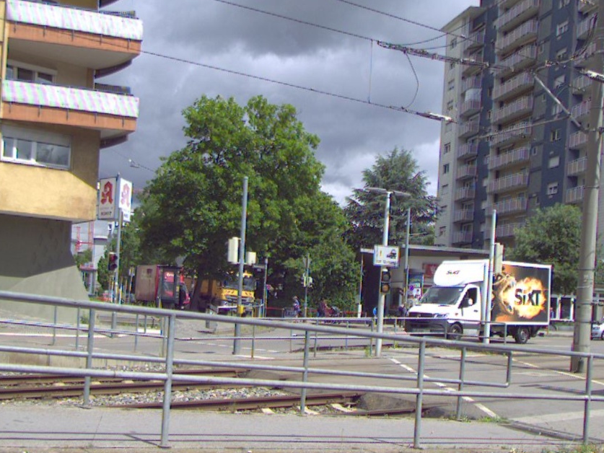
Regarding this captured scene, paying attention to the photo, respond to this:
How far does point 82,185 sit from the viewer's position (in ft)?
86.5

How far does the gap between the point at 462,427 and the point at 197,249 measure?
27964 mm

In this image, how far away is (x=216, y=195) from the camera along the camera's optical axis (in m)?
34.3

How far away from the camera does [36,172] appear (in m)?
25.4

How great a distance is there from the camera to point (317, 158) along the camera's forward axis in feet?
120

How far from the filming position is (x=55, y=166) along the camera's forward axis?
2584cm

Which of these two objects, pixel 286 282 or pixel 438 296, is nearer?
pixel 438 296

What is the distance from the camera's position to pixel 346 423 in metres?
6.83

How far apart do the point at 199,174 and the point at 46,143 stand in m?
7.66

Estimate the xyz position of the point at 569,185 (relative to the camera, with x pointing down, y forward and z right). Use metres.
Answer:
(-3.81, 77.15, 27.16)

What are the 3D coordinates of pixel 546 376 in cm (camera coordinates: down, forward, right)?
(276, 1390, 462)

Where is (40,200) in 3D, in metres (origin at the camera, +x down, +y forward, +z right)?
(-0.94, 25.44, -9.60)

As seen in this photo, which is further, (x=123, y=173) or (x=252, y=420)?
(x=123, y=173)

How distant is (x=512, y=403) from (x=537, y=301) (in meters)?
21.1

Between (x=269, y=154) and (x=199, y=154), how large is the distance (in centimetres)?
337

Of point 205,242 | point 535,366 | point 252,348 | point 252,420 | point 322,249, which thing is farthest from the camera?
point 322,249

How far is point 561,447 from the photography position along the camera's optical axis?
698cm

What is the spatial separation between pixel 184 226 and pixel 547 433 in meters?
26.5

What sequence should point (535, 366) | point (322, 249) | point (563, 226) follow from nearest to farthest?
point (535, 366)
point (563, 226)
point (322, 249)

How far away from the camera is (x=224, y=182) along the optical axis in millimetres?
37730

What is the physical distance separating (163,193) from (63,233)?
21.2 ft

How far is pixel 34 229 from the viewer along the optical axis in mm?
26472

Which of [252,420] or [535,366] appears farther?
[535,366]
